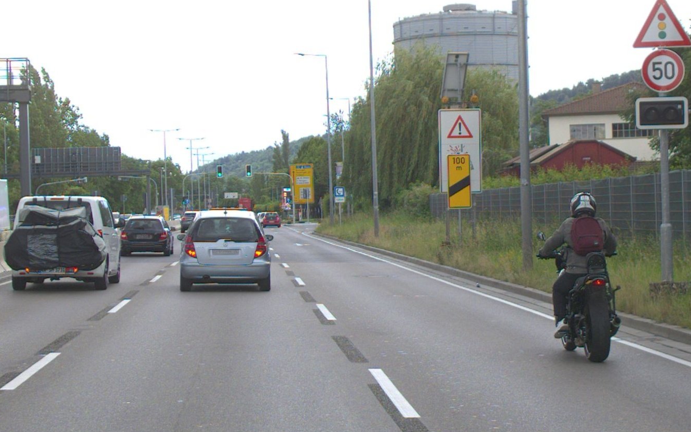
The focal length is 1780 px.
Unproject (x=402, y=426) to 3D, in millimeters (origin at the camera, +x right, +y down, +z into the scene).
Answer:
(401, 1482, 12627)

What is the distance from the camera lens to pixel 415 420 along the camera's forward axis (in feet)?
42.7

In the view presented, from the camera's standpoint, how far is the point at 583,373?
1683 cm

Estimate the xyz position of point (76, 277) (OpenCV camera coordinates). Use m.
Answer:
(-5.09, 1.15, 33.57)

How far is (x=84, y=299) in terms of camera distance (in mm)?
30512

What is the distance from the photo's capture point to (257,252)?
33205 mm

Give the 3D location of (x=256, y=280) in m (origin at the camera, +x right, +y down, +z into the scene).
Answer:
(-1.67, 1.21, 33.50)

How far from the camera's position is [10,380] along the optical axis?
52.0ft

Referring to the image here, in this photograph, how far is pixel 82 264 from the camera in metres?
32.7

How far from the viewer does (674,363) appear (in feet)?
59.0

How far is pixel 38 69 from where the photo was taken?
62.3 m

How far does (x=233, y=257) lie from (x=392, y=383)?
58.4 ft

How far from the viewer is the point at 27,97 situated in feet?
203

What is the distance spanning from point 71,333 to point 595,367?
755 cm
